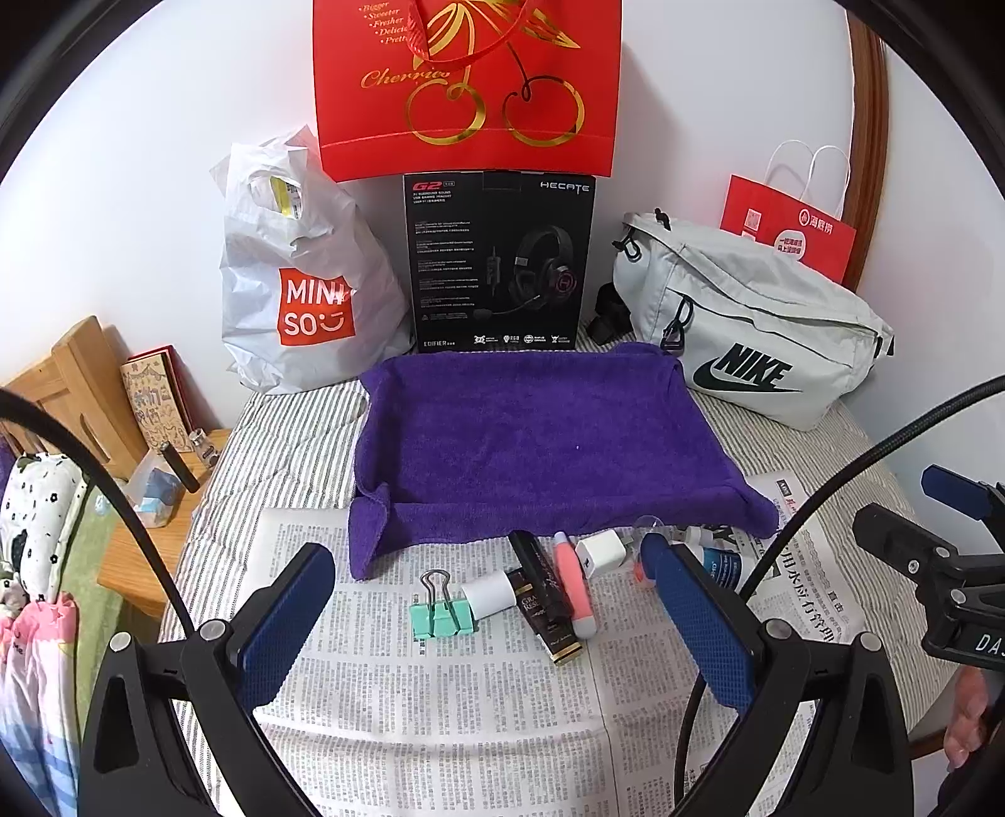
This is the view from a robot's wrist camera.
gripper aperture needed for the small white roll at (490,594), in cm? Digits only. 3.1
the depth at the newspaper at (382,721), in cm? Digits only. 19.5
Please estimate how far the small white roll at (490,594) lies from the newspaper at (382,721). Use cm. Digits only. 11.9
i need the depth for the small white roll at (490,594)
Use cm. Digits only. 24.5
